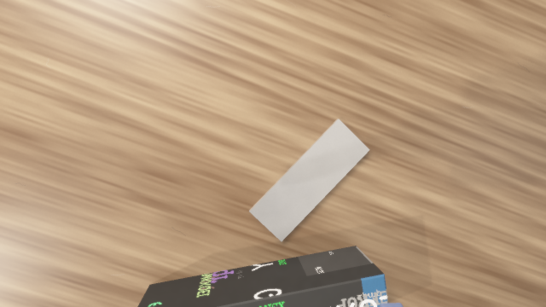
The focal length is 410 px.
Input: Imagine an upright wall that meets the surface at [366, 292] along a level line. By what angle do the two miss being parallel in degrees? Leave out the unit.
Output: 90
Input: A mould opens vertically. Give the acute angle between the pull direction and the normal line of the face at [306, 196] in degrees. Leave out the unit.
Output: 0
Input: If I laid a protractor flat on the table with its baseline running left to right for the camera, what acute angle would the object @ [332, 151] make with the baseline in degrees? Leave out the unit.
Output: 46
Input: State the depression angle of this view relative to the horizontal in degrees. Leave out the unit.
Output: 84
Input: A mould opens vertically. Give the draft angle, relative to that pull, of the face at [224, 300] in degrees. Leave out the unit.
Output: 0
